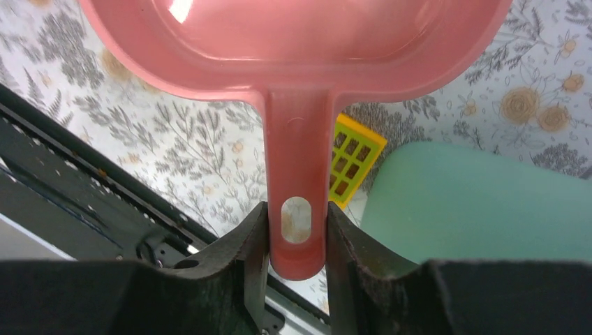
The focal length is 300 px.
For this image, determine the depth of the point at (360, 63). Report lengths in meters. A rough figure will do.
About 0.12 meters from the camera.
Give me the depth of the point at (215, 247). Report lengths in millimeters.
88 millimeters, roughly.
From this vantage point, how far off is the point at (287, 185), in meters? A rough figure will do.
It's about 0.12 meters away.
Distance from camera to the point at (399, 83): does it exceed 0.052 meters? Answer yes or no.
Yes
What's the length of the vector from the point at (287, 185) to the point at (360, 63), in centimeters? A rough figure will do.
That's roughly 6 centimeters.
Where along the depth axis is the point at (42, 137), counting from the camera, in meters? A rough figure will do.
It's about 0.37 meters away.
